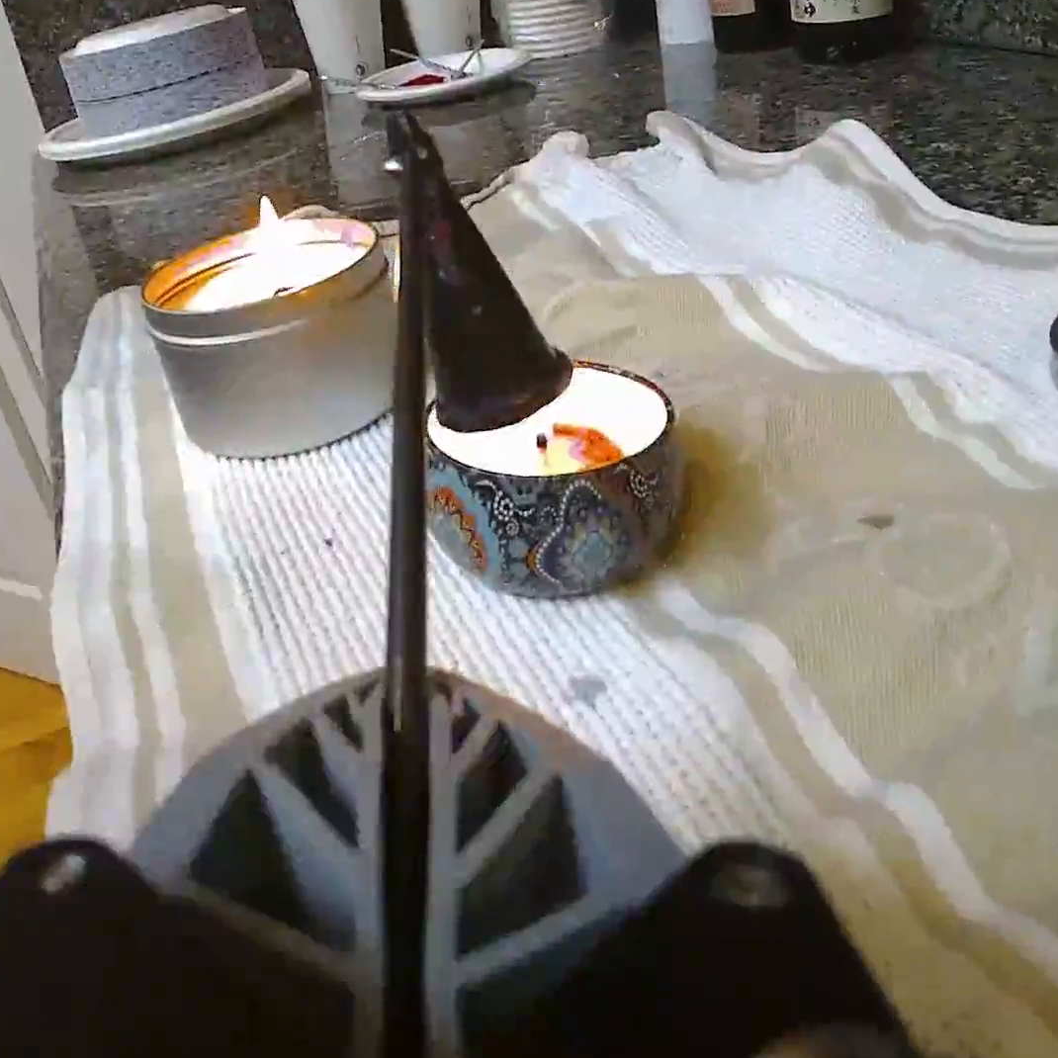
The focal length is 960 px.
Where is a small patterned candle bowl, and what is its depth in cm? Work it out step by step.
Pixel: (564, 500)
Edge pixels: (538, 411), (579, 595)
Apparent size = √((579 − 538)² + (595 − 411)²) = 189 px
Actual size ≈ 4.2 cm
Depth = focal length × actual size / apparent size = 960 × 4.2 / 189 = 21.3 cm
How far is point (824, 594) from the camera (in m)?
0.192
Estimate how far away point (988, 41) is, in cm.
59.8
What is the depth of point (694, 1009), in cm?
6.2
